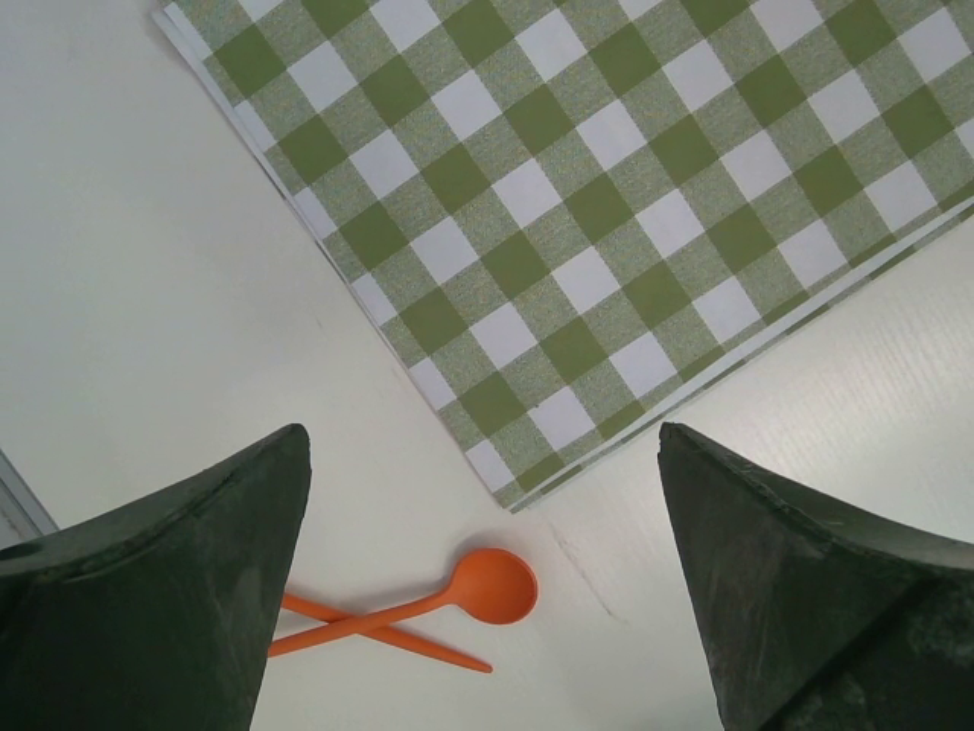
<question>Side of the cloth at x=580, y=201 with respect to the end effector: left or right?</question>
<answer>Right.</answer>
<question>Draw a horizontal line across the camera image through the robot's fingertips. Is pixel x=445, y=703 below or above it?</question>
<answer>Below.</answer>
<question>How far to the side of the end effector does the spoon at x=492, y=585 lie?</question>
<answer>Right by 0.3 cm.</answer>
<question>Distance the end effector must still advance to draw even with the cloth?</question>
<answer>16.1 cm.</answer>
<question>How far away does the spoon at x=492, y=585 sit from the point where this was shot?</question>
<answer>30.2 cm.</answer>
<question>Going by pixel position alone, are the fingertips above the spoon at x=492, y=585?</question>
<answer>Yes.</answer>
